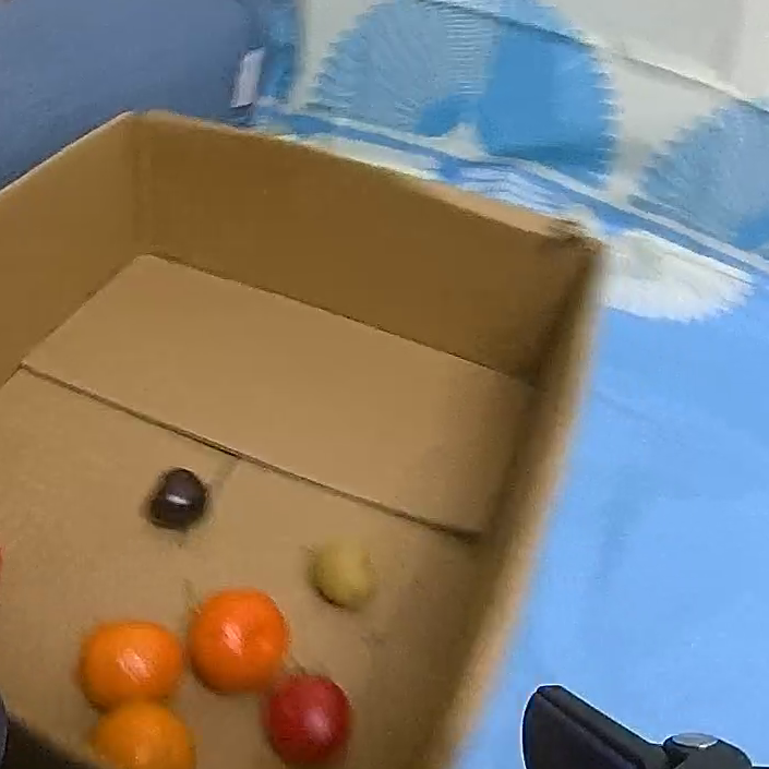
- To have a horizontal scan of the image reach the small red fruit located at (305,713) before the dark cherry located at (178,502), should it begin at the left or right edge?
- Right
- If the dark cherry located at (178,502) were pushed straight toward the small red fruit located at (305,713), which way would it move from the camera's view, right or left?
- Right
